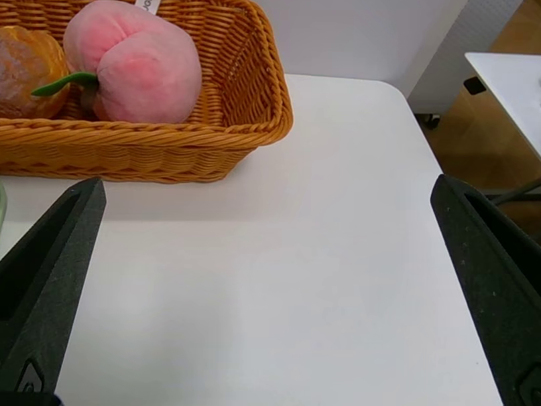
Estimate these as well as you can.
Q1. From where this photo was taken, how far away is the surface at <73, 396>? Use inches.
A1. Approx. 9.9 in

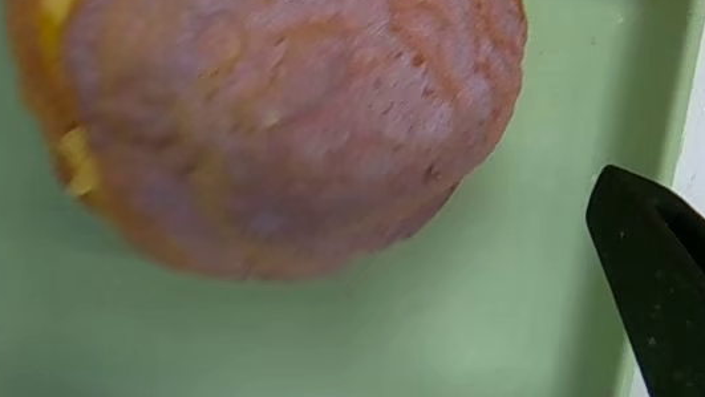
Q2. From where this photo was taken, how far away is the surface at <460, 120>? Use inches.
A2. Approx. 4.9 in

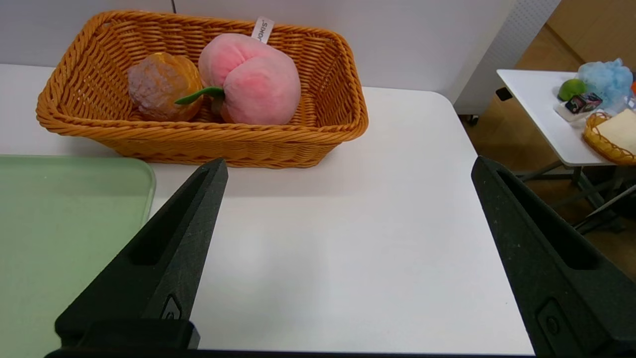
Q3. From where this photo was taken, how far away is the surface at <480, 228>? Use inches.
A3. Approx. 14.8 in

